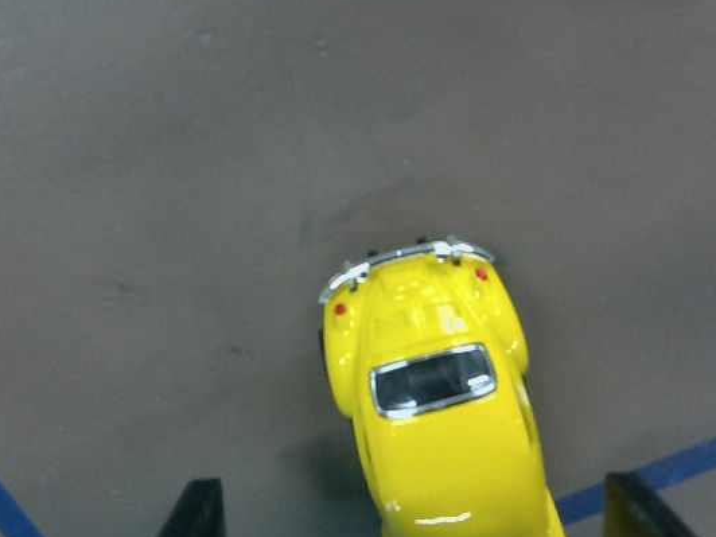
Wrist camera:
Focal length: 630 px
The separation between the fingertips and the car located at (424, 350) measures 5 cm.
